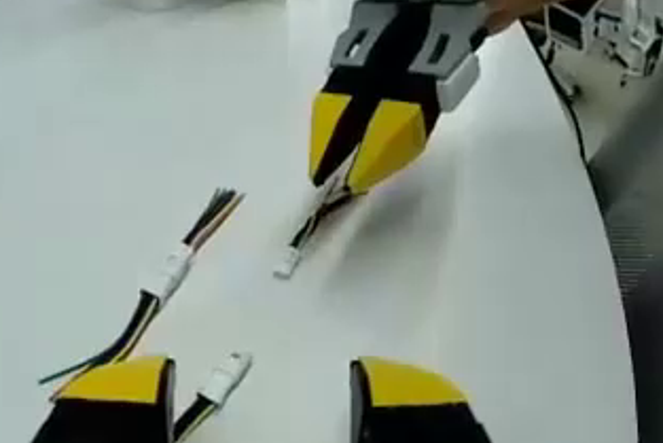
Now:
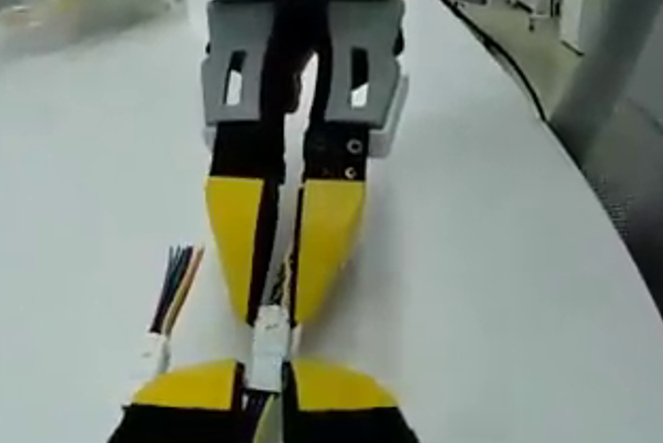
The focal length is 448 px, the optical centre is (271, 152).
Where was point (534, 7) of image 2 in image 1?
[630, 63]
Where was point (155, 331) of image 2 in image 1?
[186, 243]
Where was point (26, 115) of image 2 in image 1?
[120, 62]
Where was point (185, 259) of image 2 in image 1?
[227, 198]
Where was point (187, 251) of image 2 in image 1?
[230, 193]
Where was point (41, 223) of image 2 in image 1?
[115, 149]
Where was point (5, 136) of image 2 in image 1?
[97, 76]
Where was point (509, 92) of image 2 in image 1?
[558, 125]
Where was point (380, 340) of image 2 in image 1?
[367, 294]
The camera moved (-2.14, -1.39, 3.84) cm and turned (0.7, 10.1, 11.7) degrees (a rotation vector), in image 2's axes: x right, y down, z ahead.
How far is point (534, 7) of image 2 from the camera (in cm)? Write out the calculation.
Match in image 1: (630, 63)
Lens distortion: too large to triangulate
Estimated depth ≈ 366.9 cm
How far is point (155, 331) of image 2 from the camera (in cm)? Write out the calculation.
Match in image 1: (186, 243)
Lens distortion: too large to triangulate
Estimated depth ≈ 16.9 cm
